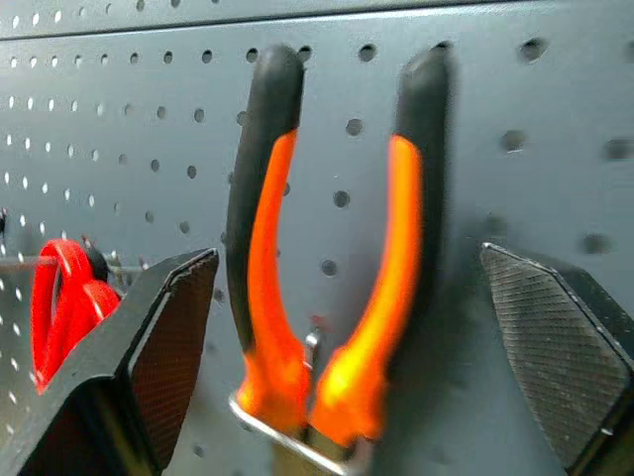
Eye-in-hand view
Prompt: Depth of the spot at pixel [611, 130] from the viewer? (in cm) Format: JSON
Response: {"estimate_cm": 10.1}

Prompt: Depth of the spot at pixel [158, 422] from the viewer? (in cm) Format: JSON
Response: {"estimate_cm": 6.7}

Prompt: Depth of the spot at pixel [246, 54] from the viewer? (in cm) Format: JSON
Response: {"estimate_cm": 15.5}

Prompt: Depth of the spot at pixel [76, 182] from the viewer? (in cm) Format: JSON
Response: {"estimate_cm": 21.9}

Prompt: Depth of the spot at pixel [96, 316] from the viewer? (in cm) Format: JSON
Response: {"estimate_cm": 16.4}

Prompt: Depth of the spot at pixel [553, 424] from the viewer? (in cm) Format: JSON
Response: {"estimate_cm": 7.3}

